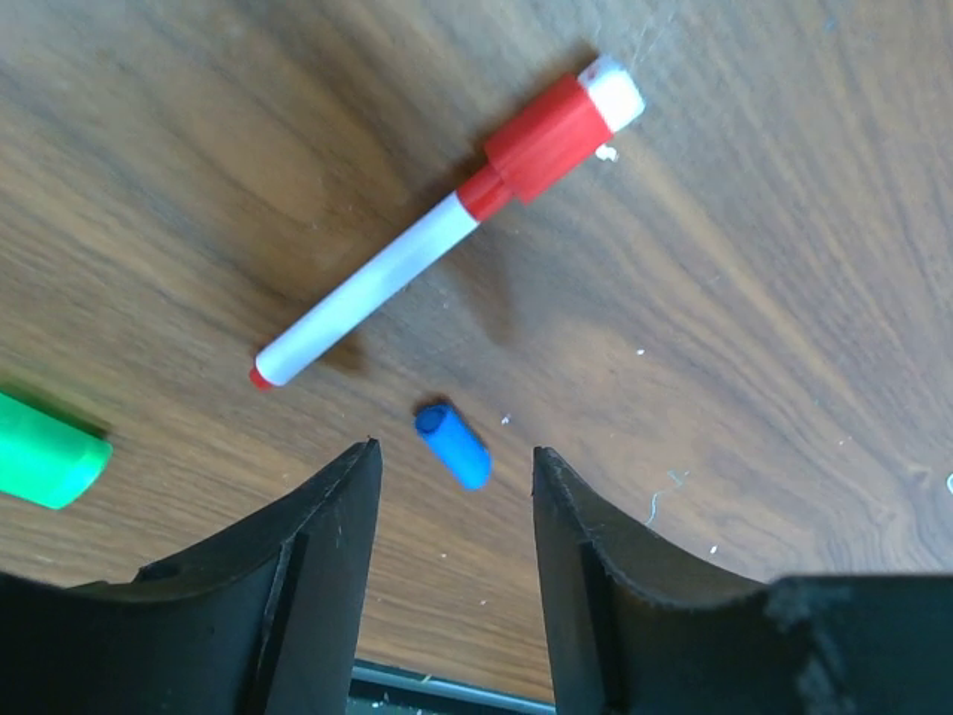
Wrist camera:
1. Which half of a mirrored copy of this photo contains the green cap at <51, 461>, left or right?
right
2. Would 'it's to the right of the green cap at <51, 461>' be a correct hint for locating the blue cap at <441, 428> in this photo?
yes
